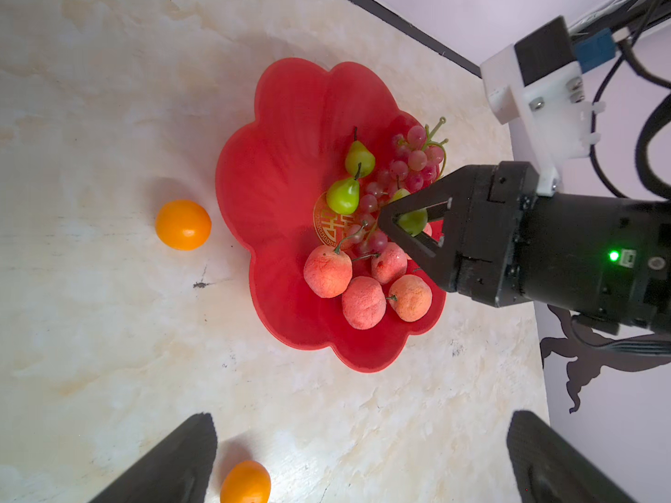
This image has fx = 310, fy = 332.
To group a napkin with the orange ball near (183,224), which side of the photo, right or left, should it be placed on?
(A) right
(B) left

B

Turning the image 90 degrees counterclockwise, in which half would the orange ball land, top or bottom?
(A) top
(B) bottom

B

